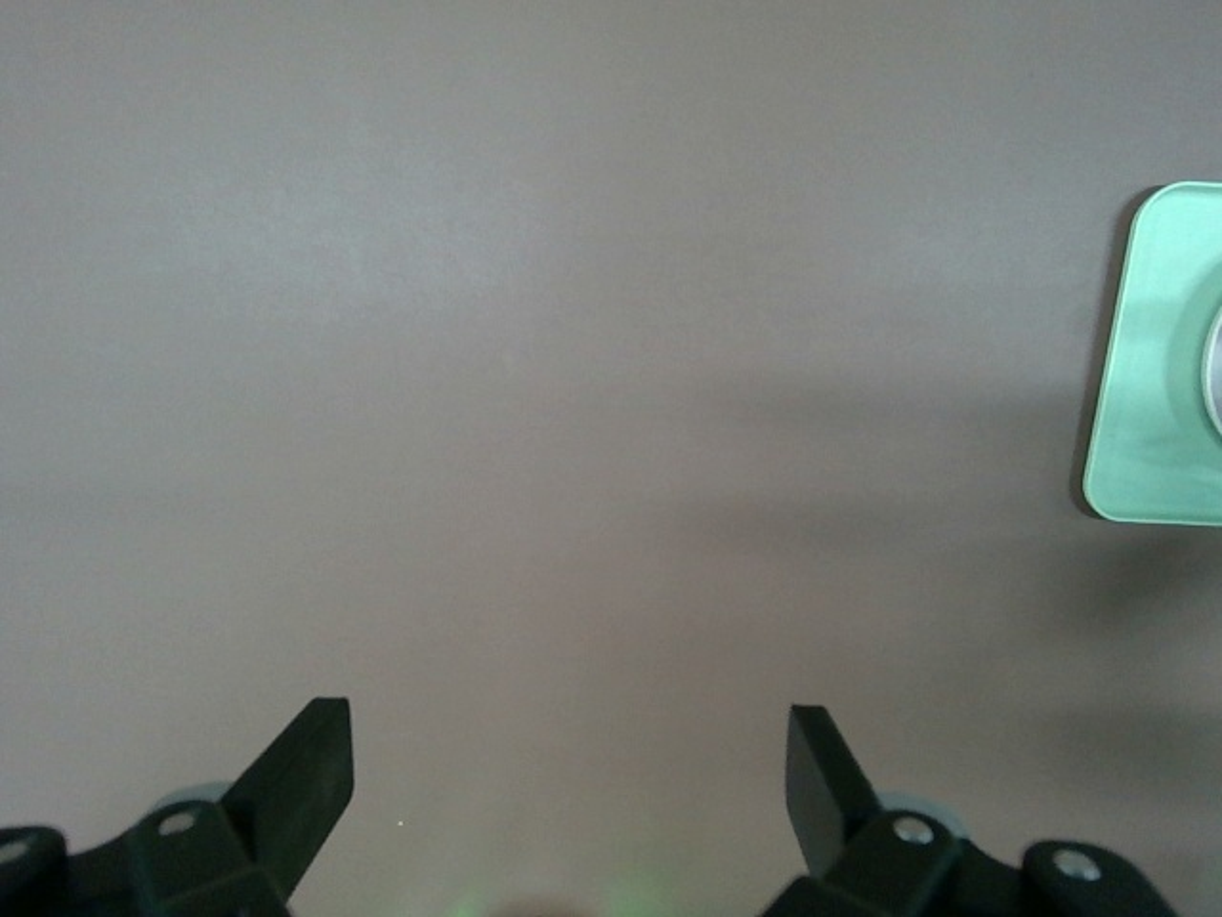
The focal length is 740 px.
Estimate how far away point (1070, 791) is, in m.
0.66
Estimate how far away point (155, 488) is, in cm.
59.9
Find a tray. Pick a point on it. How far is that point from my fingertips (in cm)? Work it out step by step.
Where the fingertips would meet: pixel (570, 746), depth ≈ 16.4 cm
Tray: pixel (1146, 384), depth ≈ 58.8 cm
Ahead = object depth - fingertip depth = 58.8 - 16.4 = 42.4 cm
Right of the fingertips ≈ 43.5 cm
Down from the fingertips ≈ -12.8 cm
Straight-line distance = sqrt(ahead^2 + right^2 + down^2) = sqrt(42.4^2 + 43.5^2 + (-12.8)^2) = 62.1 cm
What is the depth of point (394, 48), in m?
0.54
